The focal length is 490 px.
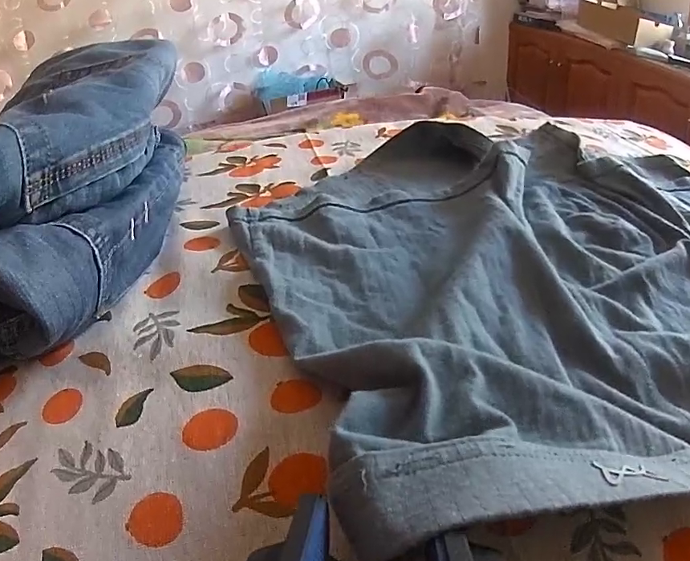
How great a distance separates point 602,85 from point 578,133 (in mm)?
1574

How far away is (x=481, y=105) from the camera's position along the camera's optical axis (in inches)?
59.02

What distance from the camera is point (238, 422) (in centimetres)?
17.3

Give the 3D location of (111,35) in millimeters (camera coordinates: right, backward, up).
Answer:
(-915, -1652, 1022)

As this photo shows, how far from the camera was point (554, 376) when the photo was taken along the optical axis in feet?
0.546

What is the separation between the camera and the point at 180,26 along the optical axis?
1734 millimetres

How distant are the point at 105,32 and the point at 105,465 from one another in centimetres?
202.6

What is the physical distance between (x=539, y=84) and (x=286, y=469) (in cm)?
228.3

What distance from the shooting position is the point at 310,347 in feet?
0.638

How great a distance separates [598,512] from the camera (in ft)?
0.429

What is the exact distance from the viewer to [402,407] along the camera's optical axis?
0.159 metres

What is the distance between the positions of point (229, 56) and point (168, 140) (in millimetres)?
1774

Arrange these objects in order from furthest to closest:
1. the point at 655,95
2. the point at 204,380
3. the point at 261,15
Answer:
1. the point at 261,15
2. the point at 655,95
3. the point at 204,380

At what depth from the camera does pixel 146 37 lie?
1.707m

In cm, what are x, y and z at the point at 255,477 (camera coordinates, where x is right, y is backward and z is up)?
(-3.1, -15.4, -6.4)

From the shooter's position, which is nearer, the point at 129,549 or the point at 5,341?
the point at 129,549

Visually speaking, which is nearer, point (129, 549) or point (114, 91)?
point (129, 549)

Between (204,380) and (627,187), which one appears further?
(627,187)

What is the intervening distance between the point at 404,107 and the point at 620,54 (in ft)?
3.053

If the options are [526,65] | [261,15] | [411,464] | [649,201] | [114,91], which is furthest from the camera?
[526,65]

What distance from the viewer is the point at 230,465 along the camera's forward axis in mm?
158

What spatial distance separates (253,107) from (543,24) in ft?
4.387

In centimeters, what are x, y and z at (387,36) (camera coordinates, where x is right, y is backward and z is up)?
(16.3, -199.2, 108.5)
